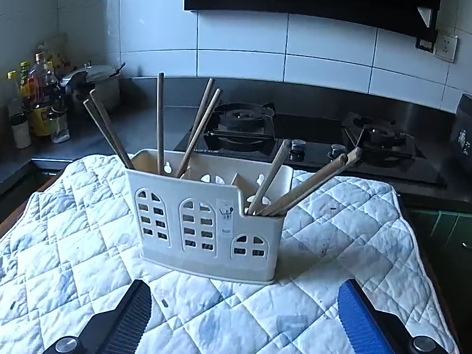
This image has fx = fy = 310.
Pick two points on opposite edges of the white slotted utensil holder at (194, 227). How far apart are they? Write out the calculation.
Real size ~ 15.6 cm
Edge pixels: (193, 273), (210, 155)
Apparent size = sqrt((210 - 193)**2 + (273 - 155)**2) = 119 px
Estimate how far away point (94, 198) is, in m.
0.54
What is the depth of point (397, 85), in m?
0.99
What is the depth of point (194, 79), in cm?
107.4
